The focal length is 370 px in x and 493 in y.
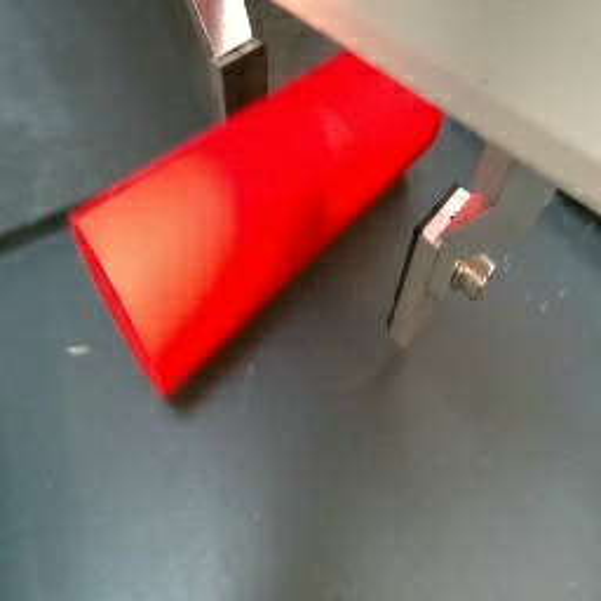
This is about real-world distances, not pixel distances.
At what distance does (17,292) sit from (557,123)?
178mm

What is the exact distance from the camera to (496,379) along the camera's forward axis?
0.139 meters

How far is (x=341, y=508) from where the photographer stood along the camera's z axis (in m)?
0.115

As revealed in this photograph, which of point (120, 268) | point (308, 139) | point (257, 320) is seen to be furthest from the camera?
point (257, 320)

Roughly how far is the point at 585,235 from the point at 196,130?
0.639ft

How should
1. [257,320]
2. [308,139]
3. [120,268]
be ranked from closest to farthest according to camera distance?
[120,268] → [308,139] → [257,320]

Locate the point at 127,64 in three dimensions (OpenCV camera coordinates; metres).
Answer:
(-0.074, -0.080, 0.163)

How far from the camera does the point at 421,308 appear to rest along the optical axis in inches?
4.96

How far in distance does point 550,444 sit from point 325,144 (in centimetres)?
11.2

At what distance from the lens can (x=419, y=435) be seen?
0.418ft

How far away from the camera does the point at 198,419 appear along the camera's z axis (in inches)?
4.98

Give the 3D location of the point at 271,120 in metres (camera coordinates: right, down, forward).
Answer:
(-0.007, -0.046, 0.123)

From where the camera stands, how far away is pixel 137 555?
0.349 feet

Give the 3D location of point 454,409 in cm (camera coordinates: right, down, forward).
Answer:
(5.8, 2.9, 13.3)

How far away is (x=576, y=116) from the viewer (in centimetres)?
5.4

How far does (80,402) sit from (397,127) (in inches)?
5.52

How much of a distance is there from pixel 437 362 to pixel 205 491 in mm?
92

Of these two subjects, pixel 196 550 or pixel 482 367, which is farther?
pixel 482 367

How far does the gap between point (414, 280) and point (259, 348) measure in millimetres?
59

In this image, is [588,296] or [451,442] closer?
[451,442]

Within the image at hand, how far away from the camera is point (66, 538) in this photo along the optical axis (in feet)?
0.352

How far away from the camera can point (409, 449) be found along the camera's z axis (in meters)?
0.125
